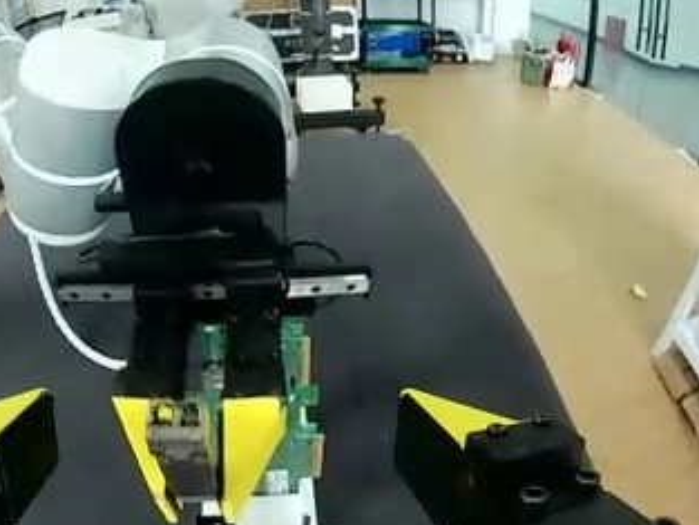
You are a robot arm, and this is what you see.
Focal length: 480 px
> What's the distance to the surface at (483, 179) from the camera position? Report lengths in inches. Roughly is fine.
It's roughly 87 inches from the lens.
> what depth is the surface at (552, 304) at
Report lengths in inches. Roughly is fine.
I'd estimate 61 inches.
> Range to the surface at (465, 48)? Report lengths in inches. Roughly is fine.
Maybe 156 inches.
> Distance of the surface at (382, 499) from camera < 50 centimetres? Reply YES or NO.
YES
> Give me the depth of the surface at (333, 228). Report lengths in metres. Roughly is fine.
Maybe 0.58 metres.
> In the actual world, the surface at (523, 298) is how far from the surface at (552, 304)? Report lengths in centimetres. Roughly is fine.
Somewhere around 11 centimetres.
